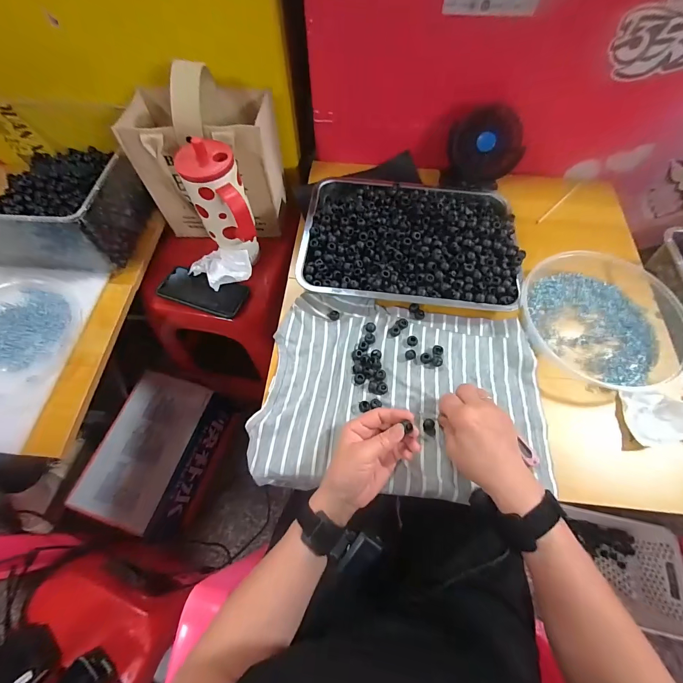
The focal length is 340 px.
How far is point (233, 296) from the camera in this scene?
0.636 m

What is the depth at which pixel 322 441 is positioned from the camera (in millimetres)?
437

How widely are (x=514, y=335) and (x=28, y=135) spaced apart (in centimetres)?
100.7

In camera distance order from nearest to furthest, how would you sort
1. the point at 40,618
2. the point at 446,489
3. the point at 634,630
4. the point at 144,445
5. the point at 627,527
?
the point at 634,630 < the point at 446,489 < the point at 40,618 < the point at 144,445 < the point at 627,527

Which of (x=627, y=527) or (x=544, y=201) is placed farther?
(x=627, y=527)

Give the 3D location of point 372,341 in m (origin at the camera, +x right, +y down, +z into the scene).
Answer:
(0.046, 0.000, 0.498)

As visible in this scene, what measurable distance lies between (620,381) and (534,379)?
115 millimetres

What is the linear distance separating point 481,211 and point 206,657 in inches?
26.64

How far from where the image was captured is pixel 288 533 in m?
0.378

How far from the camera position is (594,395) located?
0.468 m

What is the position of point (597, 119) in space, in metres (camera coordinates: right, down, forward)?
(0.439, -0.381, 0.574)

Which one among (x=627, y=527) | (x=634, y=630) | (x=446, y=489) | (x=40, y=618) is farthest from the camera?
(x=627, y=527)

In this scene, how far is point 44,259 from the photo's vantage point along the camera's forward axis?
609 mm

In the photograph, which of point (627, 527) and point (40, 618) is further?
point (627, 527)

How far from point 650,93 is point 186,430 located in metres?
1.066

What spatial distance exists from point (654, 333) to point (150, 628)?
37.44 inches

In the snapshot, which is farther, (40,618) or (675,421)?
(40,618)

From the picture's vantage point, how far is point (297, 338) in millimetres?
505

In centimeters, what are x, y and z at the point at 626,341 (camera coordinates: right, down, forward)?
(41.7, 0.0, 49.1)

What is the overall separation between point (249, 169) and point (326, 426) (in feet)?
1.473

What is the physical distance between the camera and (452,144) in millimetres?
575

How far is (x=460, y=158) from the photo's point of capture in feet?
1.911

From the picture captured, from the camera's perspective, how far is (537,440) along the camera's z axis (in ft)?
1.427
